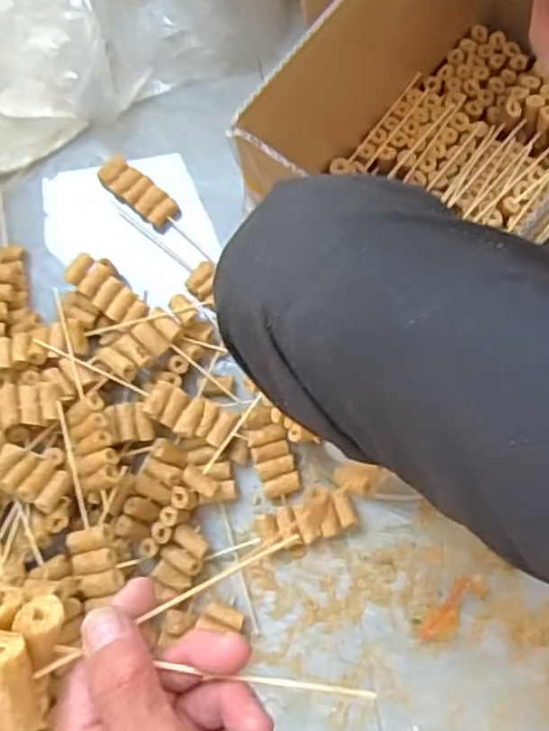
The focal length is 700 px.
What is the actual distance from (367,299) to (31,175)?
0.658 meters

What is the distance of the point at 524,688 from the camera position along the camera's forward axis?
0.685 meters

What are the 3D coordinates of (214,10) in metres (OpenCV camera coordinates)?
(-0.065, -0.403, 0.759)

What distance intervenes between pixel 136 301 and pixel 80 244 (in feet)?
2.531

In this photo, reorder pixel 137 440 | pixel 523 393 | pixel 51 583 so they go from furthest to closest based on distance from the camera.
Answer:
1. pixel 137 440
2. pixel 51 583
3. pixel 523 393

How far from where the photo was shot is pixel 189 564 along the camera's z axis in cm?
70.3

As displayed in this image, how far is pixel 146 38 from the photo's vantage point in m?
0.874

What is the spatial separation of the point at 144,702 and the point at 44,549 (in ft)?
1.394

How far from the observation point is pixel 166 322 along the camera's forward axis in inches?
28.75

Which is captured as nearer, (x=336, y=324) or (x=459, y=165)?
(x=336, y=324)

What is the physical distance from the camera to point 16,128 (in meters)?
0.802

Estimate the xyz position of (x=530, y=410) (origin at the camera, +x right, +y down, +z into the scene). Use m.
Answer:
(0.104, 0.016, 0.279)

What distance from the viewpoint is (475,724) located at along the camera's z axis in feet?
2.229

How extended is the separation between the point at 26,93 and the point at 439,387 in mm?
670

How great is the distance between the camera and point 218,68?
2.705ft

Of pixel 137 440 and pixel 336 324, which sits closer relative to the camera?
pixel 336 324

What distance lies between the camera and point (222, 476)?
0.725 meters

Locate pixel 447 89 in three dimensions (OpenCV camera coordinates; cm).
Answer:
(18.7, -30.0, 71.6)

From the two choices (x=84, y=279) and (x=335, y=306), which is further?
(x=84, y=279)

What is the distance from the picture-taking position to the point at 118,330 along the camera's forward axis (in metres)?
0.737

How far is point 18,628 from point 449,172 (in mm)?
559

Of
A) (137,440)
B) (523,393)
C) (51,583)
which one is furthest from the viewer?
(137,440)

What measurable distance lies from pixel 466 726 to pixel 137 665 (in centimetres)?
50.6
